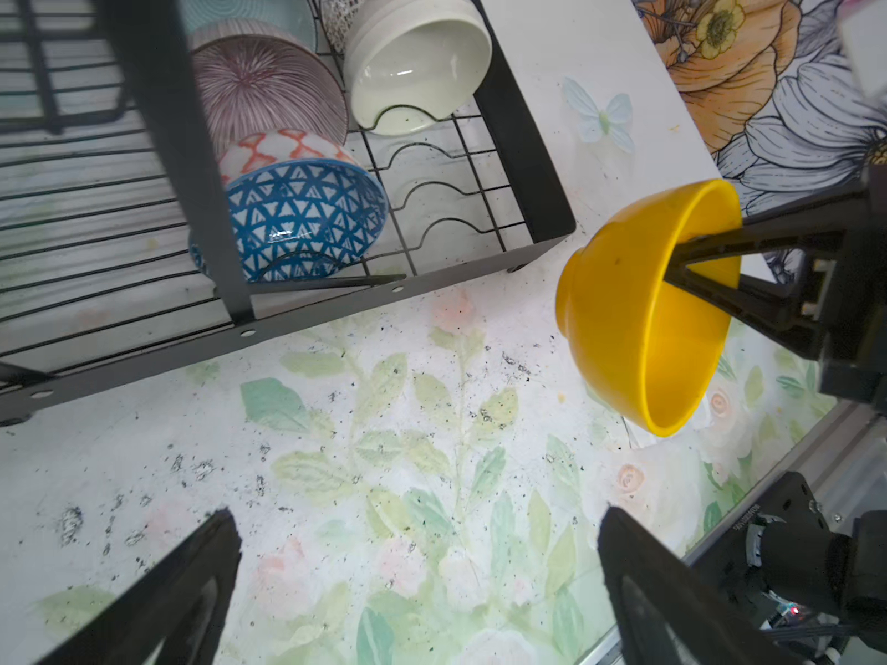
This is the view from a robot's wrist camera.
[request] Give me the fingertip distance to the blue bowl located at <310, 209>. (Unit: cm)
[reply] 23.4 cm.
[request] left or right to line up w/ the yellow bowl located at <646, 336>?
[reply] Right.
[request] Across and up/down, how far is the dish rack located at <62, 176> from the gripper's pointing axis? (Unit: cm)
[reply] 24.2 cm left; 5.6 cm up.
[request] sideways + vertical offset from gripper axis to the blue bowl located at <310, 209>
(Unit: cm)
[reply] 7.9 cm left; 3.3 cm up.
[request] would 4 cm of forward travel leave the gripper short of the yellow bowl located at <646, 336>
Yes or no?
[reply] Yes.
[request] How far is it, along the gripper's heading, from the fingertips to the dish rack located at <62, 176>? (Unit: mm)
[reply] 211 mm.
